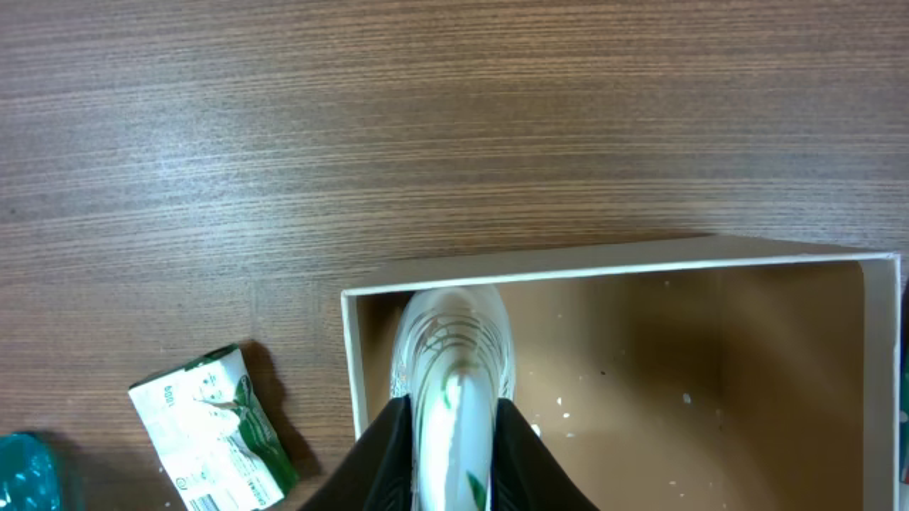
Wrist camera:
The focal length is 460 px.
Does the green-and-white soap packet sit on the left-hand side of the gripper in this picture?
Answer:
Yes.
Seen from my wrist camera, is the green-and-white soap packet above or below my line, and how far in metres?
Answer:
down 0.127
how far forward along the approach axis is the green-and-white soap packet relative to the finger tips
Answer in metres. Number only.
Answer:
0.094
